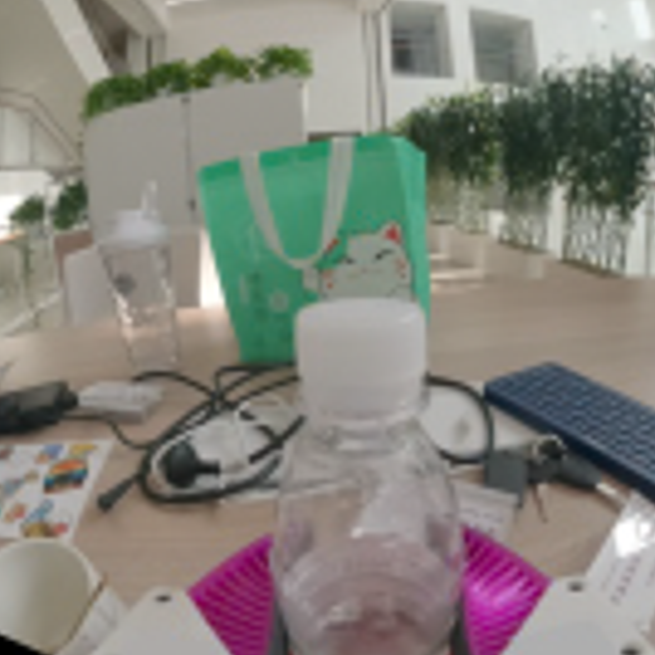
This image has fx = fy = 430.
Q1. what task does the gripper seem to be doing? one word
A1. Grasping

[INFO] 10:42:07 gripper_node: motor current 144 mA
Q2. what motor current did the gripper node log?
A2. 144 mA

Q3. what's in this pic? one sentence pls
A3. A gripper's view of a clear plastic bottle up close on a cluttered desk, with a tote bag, cables, keys, a keyboard and plants behind it.

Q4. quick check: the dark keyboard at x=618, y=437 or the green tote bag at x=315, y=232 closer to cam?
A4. the dark keyboard

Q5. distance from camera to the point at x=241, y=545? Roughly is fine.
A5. about 25 cm

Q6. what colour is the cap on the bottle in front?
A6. The bottle cap is white.

